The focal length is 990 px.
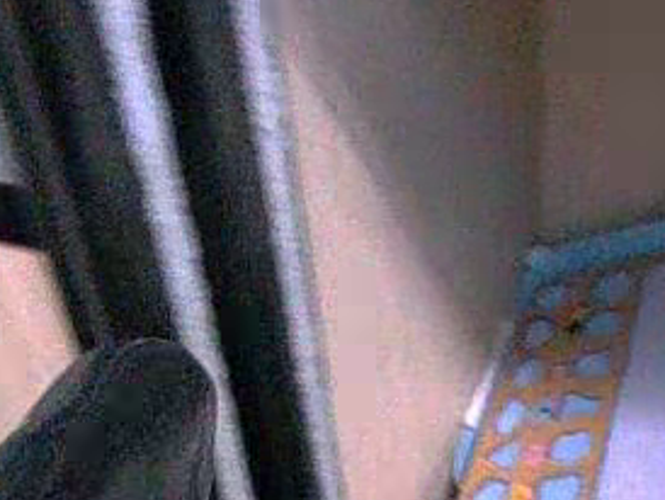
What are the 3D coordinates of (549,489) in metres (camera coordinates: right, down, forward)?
(0.156, 0.171, 0.686)

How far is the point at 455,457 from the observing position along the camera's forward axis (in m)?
0.770

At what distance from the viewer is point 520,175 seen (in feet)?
2.704

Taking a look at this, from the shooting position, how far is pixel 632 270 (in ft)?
2.669

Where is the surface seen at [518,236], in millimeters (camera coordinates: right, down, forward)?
(160, -11, 840)

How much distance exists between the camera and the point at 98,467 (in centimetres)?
7.6

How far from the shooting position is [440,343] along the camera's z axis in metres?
0.726

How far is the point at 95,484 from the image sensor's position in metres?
0.074

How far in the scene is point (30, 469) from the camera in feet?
0.245

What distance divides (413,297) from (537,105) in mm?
253

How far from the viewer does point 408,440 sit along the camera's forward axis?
0.690 metres

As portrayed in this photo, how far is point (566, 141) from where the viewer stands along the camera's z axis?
845 mm

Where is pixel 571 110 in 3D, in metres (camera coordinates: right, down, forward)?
(0.203, -0.118, 0.831)
